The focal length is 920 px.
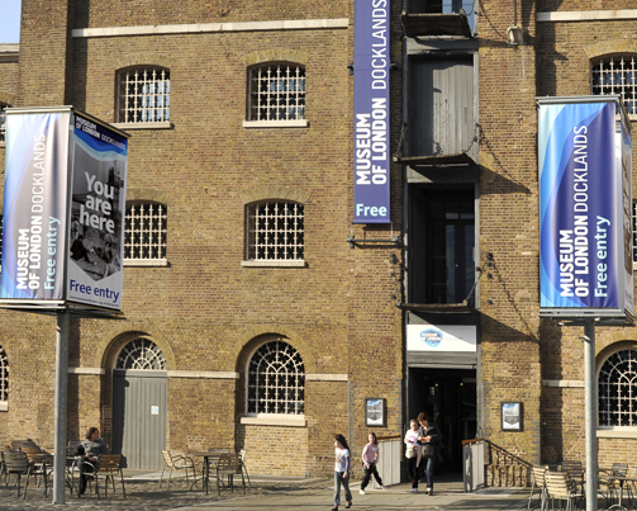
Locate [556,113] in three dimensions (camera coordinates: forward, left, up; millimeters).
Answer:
(15387, -3985, 2374)

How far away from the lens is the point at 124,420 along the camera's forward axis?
23967 mm

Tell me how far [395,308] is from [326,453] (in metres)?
3.99

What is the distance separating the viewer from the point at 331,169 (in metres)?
23.0

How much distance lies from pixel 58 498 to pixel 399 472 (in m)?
7.49

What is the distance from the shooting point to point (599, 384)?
70.9ft

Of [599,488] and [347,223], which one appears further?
[347,223]

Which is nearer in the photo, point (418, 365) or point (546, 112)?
point (546, 112)

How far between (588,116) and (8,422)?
1698 centimetres

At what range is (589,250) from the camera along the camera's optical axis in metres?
15.0

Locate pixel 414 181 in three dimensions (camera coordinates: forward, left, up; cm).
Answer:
(2174, -227, 173)

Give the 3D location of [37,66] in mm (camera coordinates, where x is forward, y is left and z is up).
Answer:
(24551, 7471, 5015)

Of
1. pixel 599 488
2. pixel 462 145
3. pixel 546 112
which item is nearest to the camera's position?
pixel 546 112

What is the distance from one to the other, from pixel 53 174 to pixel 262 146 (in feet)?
23.4

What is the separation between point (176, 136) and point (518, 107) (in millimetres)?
8703

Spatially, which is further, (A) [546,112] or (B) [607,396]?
(B) [607,396]

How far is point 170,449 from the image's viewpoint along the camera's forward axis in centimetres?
2327

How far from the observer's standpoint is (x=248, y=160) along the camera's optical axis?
23462 millimetres

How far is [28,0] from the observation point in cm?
2484

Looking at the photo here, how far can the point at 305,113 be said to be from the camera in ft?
76.5

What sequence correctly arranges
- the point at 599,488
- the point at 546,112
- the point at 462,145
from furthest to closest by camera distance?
the point at 462,145
the point at 599,488
the point at 546,112

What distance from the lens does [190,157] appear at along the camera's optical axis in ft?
78.0

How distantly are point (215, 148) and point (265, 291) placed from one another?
3.88 metres
